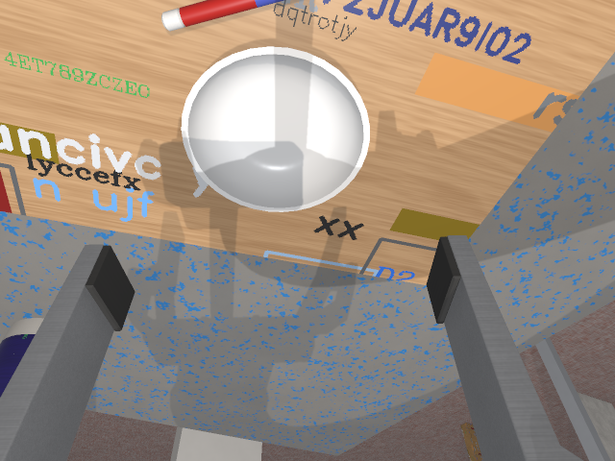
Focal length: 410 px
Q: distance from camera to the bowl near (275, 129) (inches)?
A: 8.4 inches.
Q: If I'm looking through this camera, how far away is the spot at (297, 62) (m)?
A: 0.183 meters.
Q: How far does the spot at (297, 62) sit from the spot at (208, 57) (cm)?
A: 4.3 centimeters.
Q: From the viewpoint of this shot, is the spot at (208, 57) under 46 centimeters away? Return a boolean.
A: True
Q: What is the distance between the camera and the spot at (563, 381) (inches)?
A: 60.3 inches.
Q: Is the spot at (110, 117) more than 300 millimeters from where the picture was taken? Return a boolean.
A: False
